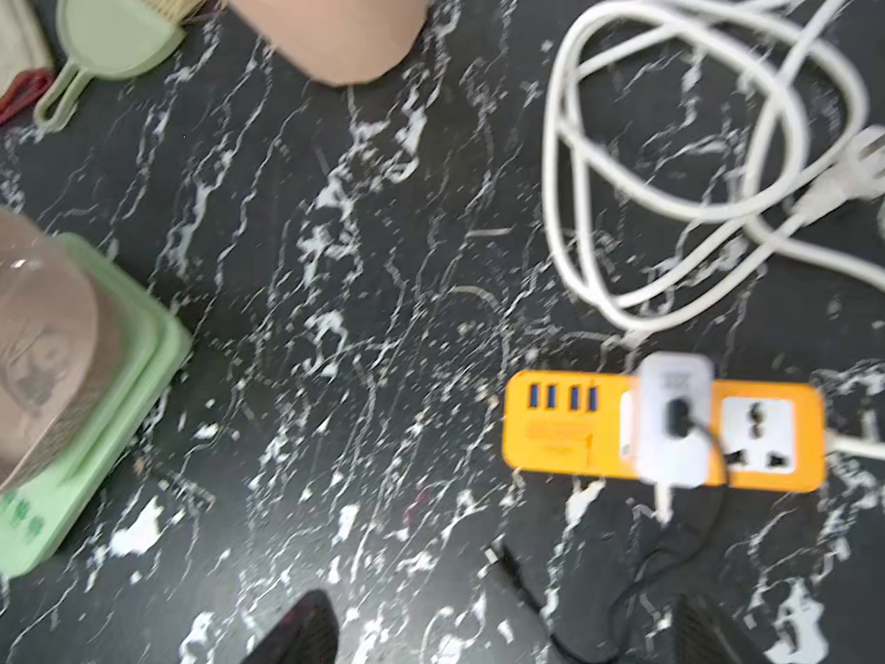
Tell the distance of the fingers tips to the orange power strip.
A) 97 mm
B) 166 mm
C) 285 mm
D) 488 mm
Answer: B)
